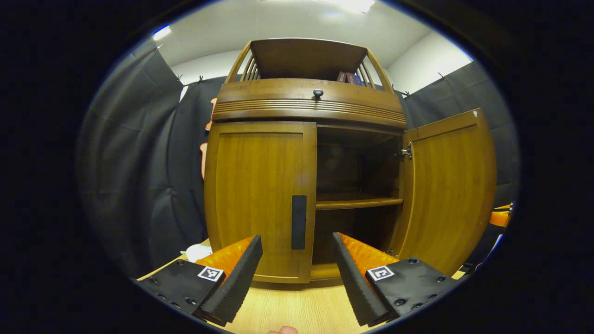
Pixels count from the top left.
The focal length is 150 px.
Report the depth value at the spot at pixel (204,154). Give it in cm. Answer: approx. 83.2 cm
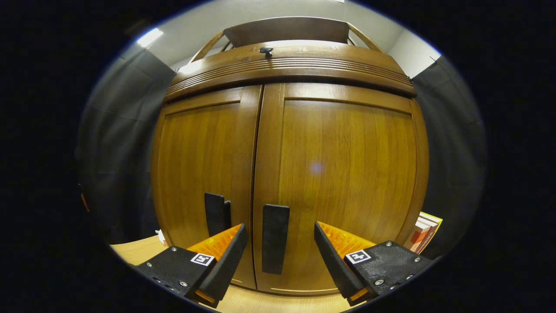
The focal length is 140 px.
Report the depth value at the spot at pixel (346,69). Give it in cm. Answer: approx. 17.3 cm
